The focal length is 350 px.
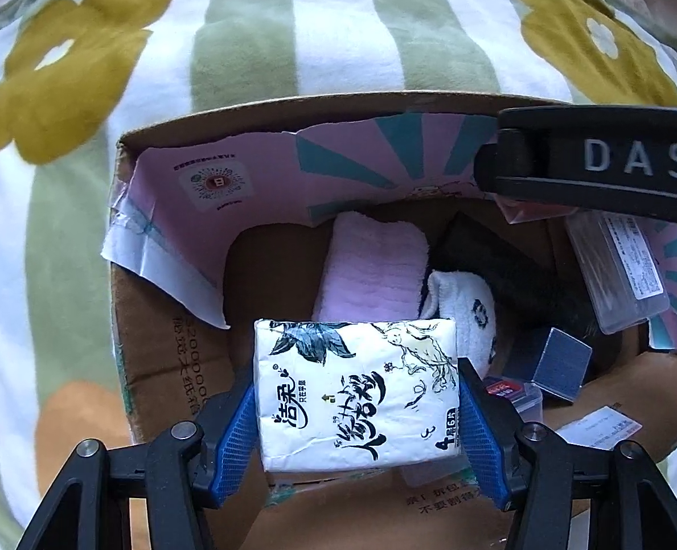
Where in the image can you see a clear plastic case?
(617,268)

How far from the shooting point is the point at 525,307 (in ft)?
0.608

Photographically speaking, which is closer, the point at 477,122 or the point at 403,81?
the point at 477,122

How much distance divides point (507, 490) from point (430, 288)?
118mm

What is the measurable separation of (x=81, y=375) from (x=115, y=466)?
5.99 inches

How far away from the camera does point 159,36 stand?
0.202 m

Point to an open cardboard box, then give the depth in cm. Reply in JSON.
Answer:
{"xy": [173, 382], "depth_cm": 11.8}

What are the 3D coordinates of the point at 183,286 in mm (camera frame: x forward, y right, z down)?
(136, -64, 5)

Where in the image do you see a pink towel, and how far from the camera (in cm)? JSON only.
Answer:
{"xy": [378, 274], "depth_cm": 16.6}

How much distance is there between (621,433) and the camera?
12.1 centimetres

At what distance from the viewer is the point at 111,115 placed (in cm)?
18.7

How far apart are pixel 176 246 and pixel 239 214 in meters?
0.044

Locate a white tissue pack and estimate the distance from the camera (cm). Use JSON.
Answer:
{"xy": [358, 393], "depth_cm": 9.2}

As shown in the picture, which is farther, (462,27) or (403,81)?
(462,27)

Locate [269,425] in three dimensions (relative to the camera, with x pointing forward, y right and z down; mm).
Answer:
(89, -19, 41)

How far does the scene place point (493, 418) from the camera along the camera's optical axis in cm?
7.9

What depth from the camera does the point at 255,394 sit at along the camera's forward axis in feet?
0.306

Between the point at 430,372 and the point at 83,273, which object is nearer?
the point at 430,372

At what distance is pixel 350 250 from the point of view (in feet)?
0.543

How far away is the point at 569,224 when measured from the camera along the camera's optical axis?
0.654ft

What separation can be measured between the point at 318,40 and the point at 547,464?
248 millimetres
